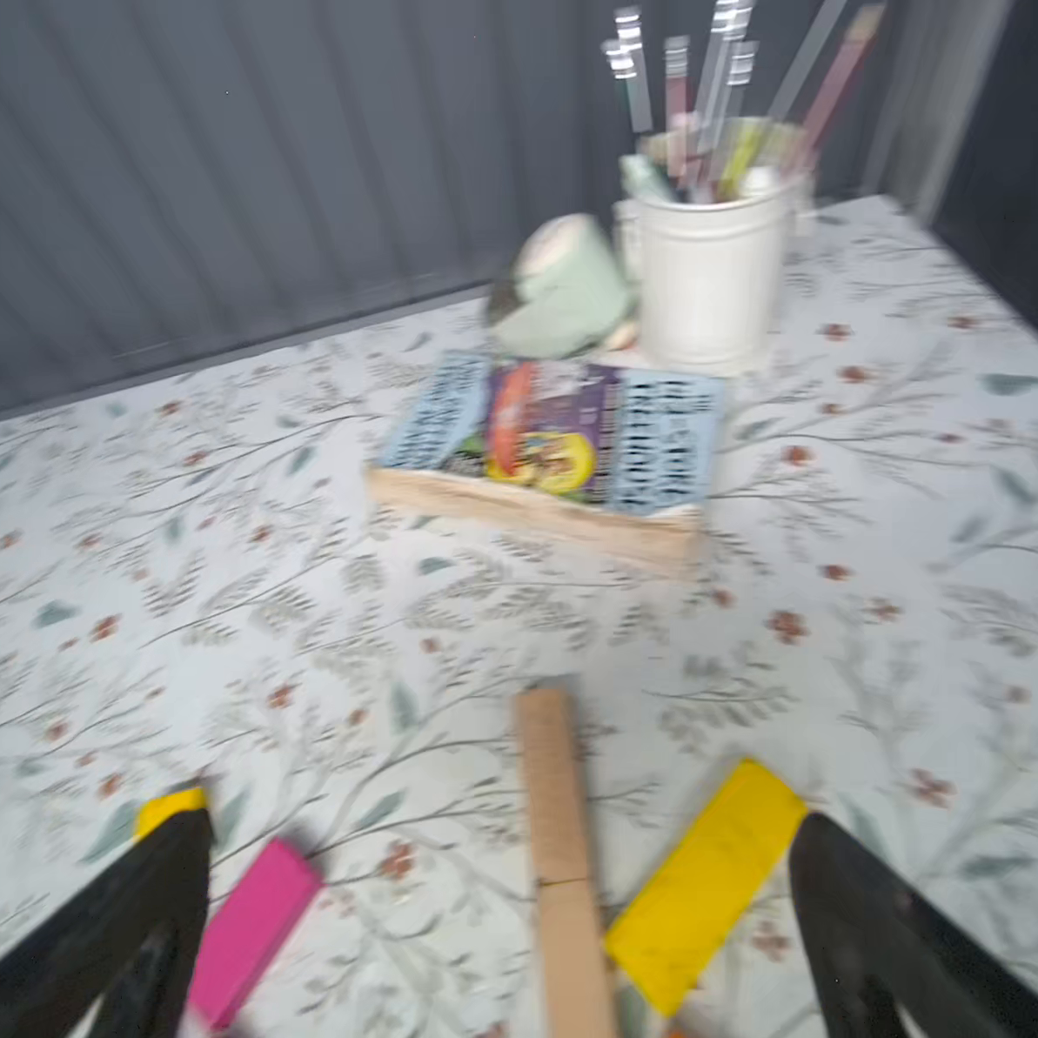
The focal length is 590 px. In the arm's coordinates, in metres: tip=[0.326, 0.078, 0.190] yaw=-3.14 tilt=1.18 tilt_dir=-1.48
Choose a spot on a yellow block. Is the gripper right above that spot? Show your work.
Yellow block: at (707, 876)
Spot straight below the gripper: (594, 958)
Offset right in the image: about 0.046 m
Offset up in the image: about 0.023 m
Image right, in the arm's axes = (cos(yaw), sin(yaw)) = (cos(-3.14), sin(-3.14)) = (-1.000, -0.002)
Image up, in the arm's axes = (-sin(yaw), cos(yaw)) = (0.002, -1.000)
Move = offset right * image right + offset up * image up = 0.046 * (-1.000, -0.002) + 0.023 * (0.002, -1.000) = (-0.046, -0.023) m
Target = tip + move = (0.326, 0.078) + (-0.046, -0.023) = (0.280, 0.055) m
Length of the move = sqrt((-0.046)^2 + (-0.023)^2) = 0.051 m
Lined up (within 0.02 m)? 0.051 >= 0.02, so no
